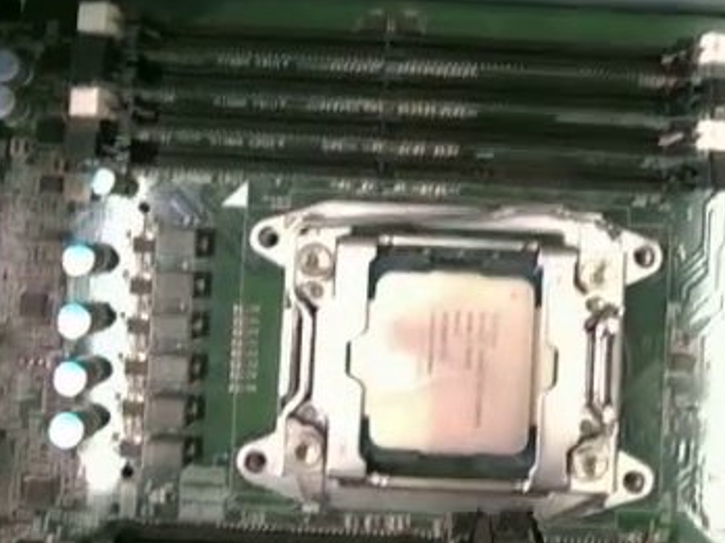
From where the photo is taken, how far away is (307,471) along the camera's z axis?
205mm

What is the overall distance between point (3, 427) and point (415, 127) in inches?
5.01

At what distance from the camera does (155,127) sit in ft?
0.686

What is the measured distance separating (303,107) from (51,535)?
0.124 meters

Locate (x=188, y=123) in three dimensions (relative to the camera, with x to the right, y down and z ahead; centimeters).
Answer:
(-4.3, -3.7, 20.9)

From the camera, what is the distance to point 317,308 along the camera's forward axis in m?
0.206

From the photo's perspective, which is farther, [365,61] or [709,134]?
[365,61]

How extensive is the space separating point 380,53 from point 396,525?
11.8 cm

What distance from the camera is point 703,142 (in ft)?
0.610

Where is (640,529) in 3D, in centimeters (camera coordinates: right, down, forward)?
(6.9, 6.4, 20.4)

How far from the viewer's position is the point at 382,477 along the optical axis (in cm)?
20.3

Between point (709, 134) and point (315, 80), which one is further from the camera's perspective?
point (315, 80)

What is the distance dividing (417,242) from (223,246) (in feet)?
0.161

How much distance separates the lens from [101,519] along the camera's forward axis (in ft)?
0.705

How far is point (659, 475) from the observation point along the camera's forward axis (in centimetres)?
20.3

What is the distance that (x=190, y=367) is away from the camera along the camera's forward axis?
207mm

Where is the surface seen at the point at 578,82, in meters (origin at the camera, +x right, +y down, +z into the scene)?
(0.054, -0.048, 0.202)

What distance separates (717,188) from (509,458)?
8.2cm

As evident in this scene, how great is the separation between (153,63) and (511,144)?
9.2 centimetres

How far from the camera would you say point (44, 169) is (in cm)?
21.5
